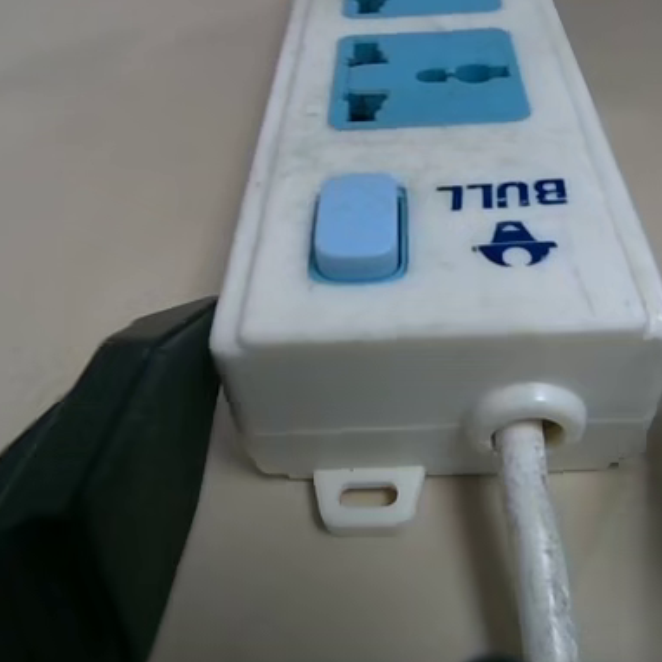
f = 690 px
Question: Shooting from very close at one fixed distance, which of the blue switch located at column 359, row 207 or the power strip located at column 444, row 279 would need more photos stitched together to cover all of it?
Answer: The power strip.

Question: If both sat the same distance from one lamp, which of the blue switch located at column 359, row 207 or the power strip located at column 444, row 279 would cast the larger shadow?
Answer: The power strip.

